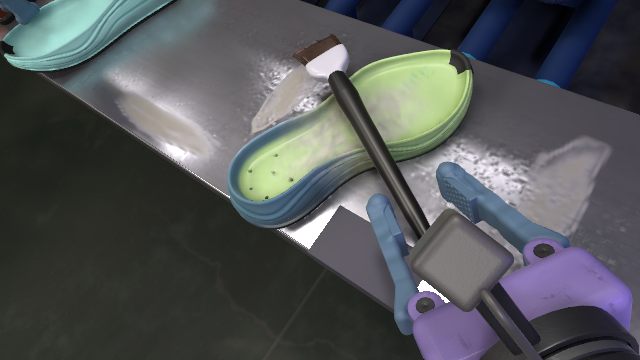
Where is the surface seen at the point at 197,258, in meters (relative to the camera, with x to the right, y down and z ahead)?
(-0.374, 0.240, 1.275)

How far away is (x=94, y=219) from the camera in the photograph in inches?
56.35

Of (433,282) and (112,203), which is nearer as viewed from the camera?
(433,282)

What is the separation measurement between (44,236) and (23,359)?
399mm

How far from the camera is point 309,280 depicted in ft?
3.824

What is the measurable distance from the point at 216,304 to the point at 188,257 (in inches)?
7.19

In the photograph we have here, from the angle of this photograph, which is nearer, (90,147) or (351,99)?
(351,99)

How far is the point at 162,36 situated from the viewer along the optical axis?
1.712ft

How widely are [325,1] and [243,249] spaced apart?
32.06 inches

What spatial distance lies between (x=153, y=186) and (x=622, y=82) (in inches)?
52.61

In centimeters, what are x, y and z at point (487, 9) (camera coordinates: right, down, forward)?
(19.1, -19.5, 47.6)

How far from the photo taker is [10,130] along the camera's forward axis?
173.8cm

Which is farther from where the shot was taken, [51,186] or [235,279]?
[51,186]

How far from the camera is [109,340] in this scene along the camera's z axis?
1221 mm

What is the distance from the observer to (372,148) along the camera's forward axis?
0.331 m

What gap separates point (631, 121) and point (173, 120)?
1.403 feet

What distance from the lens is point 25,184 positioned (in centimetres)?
157.9

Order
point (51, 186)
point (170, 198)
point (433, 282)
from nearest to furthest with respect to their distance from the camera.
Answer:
point (433, 282), point (170, 198), point (51, 186)

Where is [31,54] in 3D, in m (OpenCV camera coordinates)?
(-0.363, -0.158, 0.525)

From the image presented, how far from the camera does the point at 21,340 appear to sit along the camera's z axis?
1287 millimetres

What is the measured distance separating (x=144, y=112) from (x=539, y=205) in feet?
1.333

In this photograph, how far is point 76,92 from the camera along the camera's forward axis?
0.511 m

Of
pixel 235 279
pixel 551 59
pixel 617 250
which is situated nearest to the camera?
pixel 617 250
